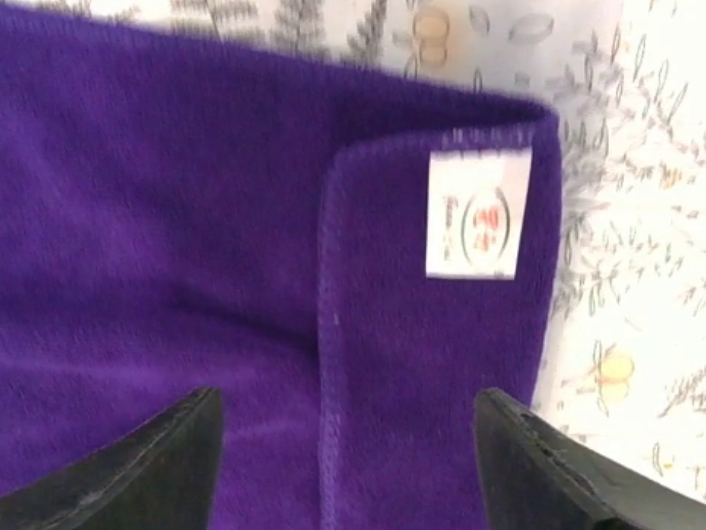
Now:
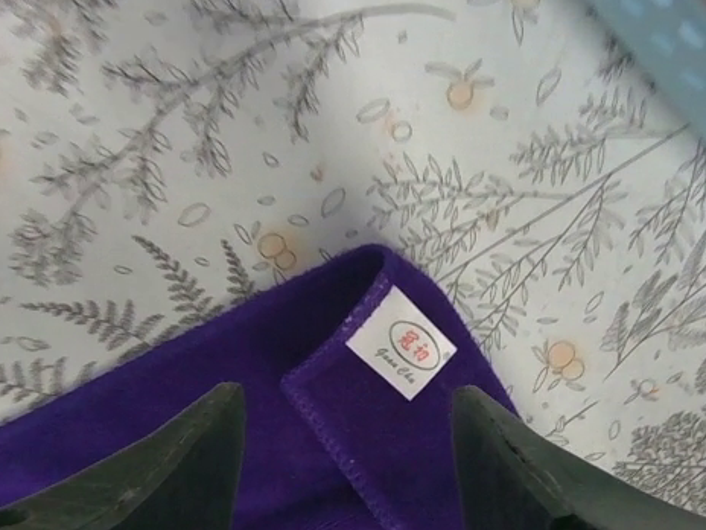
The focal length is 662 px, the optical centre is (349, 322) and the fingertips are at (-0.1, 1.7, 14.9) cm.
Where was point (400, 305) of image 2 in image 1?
[515, 177]
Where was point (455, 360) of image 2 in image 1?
[512, 290]
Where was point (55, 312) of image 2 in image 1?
out of view
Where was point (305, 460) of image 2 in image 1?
[290, 281]
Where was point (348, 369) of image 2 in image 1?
[405, 200]
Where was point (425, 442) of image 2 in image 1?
[426, 358]
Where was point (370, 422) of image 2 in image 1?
[384, 293]
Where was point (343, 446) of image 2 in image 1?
[336, 298]
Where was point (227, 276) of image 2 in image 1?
[359, 22]
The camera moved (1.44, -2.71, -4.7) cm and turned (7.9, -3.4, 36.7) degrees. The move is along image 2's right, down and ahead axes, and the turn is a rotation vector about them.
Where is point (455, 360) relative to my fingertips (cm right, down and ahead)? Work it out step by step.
Match in image 1: (512, 290)
Lens distortion: small
With the camera's turn undone = (512, 290) rotated by (-7.9, 3.4, -36.7) degrees = (526, 271)
Disparity in y = 271 - 360 = -89 px
Pixels from centre = 271 - 322 = -51 px
Depth = (focal length * move down - pixels from centre * move ahead) / disparity = (662 * (-2.71) - (-51) * (-4.7)) / (-89) = (-1794.02 - 239.7) / (-89) = -2033.72 / (-89) = 22.9 cm
Right of the camera = (x - centre x) * depth / focal length = (455 - 349) * 22.9 / 662 = 3.7 cm
Down from the camera = (y - centre y) * depth / focal length = (360 - 322) * 22.9 / 662 = 1.3 cm
Offset = (right, down, depth) - fingertips = (3.7, 1.3, 22.9) - (-0.1, 1.7, 14.9) = (3.8, -0.4, 8.0) cm
Between the fingers? no
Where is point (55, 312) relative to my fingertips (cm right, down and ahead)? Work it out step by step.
Match in image 1: out of view, so can't triangulate
Estimated depth: about 21.6 cm
Right of the camera = (x - centre x) * depth / focal length = (55 - 349) * 21.6 / 662 = -9.6 cm
Down from the camera = (y - centre y) * depth / focal length = (312 - 322) * 21.6 / 662 = -0.3 cm
Offset = (right, down, depth) - fingertips = (-9.6, -0.3, 21.6) - (-0.1, 1.7, 14.9) = (-9.5, -2.0, 6.7) cm
Between the fingers? no
